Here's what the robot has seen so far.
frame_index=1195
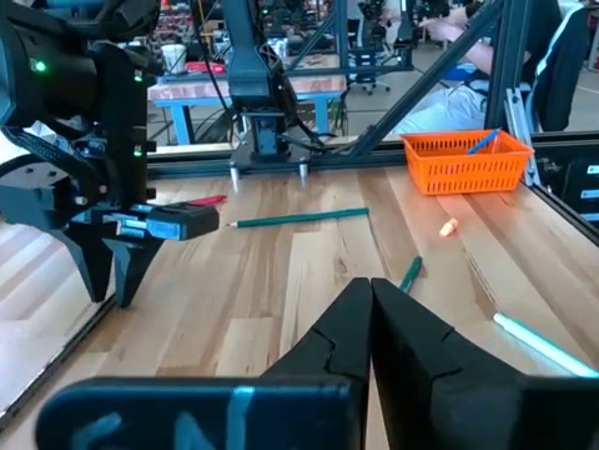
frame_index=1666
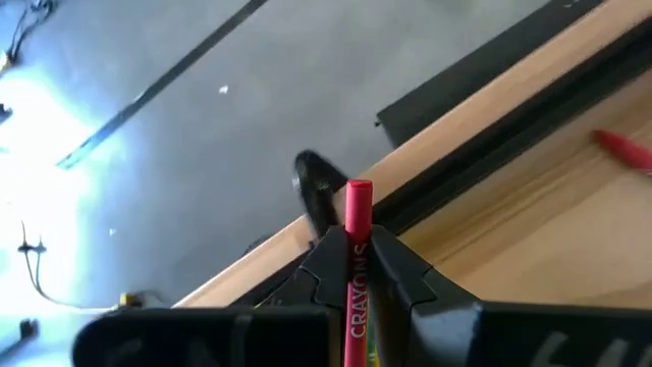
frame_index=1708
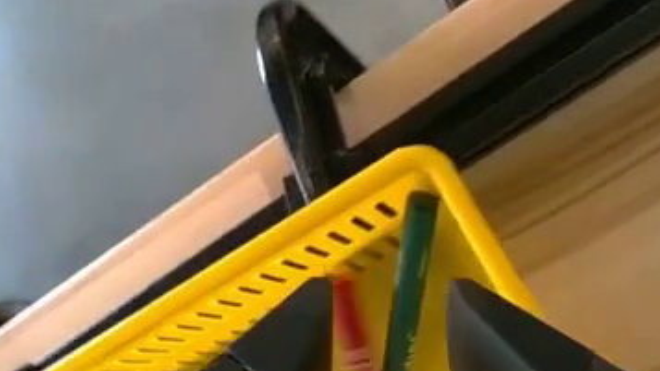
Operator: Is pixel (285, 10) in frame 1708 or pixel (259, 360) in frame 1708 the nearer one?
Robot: pixel (259, 360) in frame 1708
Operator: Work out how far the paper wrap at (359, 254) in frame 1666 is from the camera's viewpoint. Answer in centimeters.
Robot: 9.2 cm
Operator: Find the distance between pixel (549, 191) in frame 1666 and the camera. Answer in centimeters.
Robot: 17.3 cm
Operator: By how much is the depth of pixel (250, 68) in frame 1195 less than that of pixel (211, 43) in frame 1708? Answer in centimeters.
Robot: 66.4 cm
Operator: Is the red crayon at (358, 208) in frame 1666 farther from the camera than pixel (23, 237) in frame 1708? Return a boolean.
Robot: false
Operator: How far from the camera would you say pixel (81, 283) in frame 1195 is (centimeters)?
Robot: 41.3 cm
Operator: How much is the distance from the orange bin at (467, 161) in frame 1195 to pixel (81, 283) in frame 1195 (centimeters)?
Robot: 44.9 cm
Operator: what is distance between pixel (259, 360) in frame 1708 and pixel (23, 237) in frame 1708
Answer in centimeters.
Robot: 143.8 cm
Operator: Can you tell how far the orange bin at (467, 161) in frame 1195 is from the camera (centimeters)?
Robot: 49.0 cm
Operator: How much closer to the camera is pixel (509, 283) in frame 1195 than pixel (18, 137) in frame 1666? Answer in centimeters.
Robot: 157.3 cm
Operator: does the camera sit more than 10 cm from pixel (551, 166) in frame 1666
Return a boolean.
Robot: true
